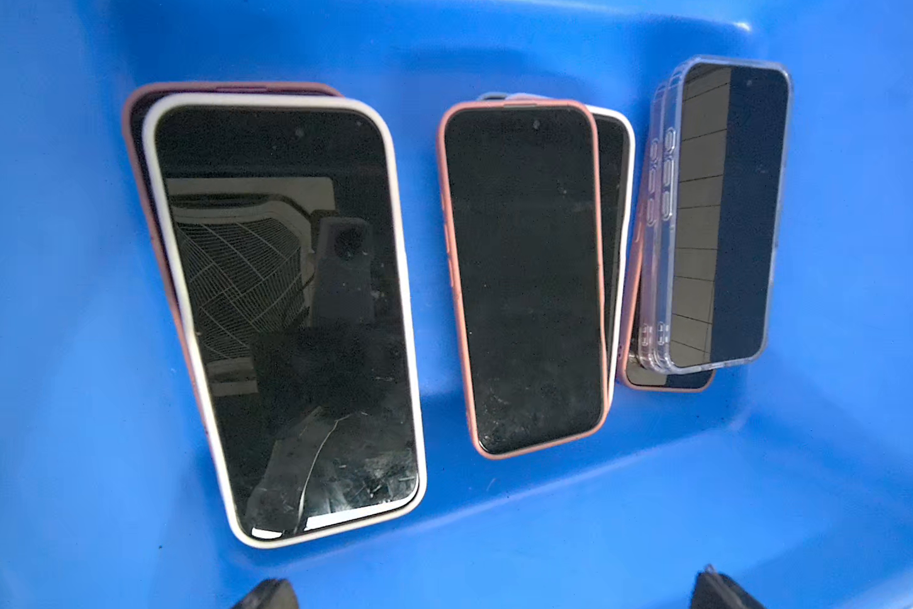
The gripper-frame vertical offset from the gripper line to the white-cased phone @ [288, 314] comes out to 0.030 meters up.
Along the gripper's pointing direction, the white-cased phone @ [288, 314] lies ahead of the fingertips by 0.079 meters.
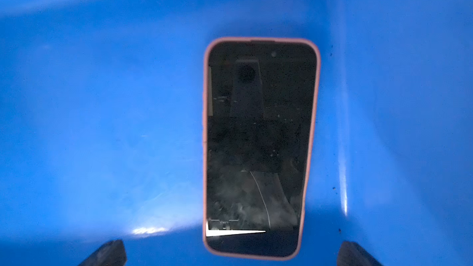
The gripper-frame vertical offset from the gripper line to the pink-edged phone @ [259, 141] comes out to 0.010 meters up.
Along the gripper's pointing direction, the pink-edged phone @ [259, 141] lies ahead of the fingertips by 0.073 meters.
